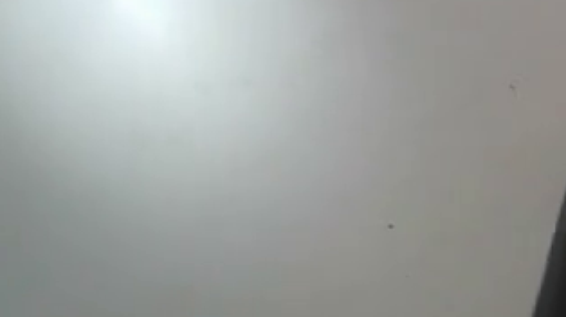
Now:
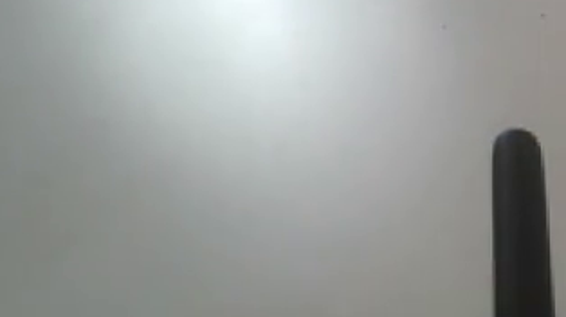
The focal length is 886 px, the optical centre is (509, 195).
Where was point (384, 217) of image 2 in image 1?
[248, 182]
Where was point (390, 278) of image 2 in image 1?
[257, 244]
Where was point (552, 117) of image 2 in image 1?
[416, 57]
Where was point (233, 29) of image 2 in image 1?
[80, 10]
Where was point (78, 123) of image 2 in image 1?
out of view
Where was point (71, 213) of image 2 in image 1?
out of view
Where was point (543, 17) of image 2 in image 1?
out of view
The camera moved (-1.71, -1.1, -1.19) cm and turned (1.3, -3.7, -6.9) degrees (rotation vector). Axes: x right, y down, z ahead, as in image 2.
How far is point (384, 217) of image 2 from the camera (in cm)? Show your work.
In image 1: (248, 182)
Lens distortion: small
With the camera's turn undone = (248, 182) rotated by (-1.3, 3.7, 6.9) degrees = (311, 175)
Shift in x = 311 − 384 = -73 px
Pixels from centre = 311 − 509 = -198 px
Depth = (focal length × move right − pixels from centre × move ahead) / shift = (886 × (-1.71) − (-198) × (-1.19)) / (-73) = (-1515.06 − 235.62) / (-73) = -1750.68 / (-73) = 24.0 cm
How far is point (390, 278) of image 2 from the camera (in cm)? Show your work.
In image 1: (257, 244)
Lens distortion: small
With the camera's turn undone = (257, 244) rotated by (-1.3, 3.7, 6.9) degrees = (312, 236)
Shift in x = 312 − 390 = -78 px
Pixels from centre = 312 − 509 = -197 px
Depth = (focal length × move right − pixels from centre × move ahead) / shift = (886 × (-1.71) − (-197) × (-1.19)) / (-78) = (-1515.06 − 234.43) / (-78) = -1749.49 / (-78) = 22.4 cm
